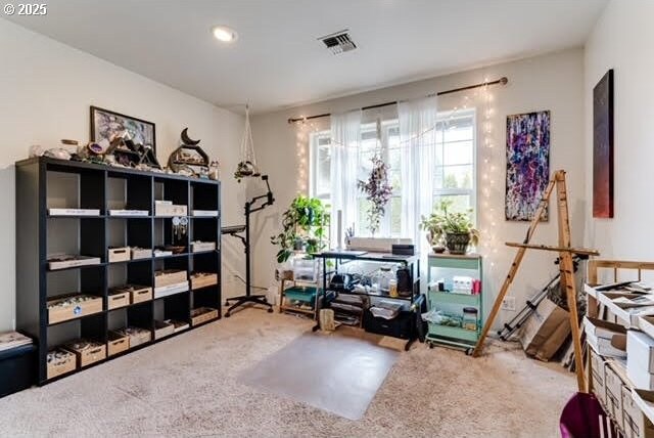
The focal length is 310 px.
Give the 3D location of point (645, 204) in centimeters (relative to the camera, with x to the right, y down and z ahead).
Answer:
(168, -8, 164)

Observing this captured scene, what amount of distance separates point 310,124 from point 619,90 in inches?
116

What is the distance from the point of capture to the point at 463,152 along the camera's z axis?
3.17 m

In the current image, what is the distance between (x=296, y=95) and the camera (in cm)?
377

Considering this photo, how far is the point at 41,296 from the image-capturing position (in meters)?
2.16

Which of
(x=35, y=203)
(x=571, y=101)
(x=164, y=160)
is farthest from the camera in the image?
(x=164, y=160)

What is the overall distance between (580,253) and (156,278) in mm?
3415

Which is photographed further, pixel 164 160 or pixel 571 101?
pixel 164 160

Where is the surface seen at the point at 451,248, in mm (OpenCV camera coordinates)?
(1148, 269, 2877)

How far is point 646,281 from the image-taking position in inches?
65.2

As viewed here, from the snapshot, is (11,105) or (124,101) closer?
(11,105)

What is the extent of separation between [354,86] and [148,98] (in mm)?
2202

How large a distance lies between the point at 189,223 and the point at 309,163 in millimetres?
1641

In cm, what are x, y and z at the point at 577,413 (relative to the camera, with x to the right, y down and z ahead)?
(122, 95, 151)

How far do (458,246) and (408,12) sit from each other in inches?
76.1

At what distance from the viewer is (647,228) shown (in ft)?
5.33

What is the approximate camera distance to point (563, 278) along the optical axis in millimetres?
2533

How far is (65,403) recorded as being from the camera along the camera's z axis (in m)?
1.96

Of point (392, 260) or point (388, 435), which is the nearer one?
point (388, 435)

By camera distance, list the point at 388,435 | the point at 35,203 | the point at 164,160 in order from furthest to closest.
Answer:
the point at 164,160
the point at 35,203
the point at 388,435

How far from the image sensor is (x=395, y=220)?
137 inches

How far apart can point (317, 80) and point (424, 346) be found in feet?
9.39

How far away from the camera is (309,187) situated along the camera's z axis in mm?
4051
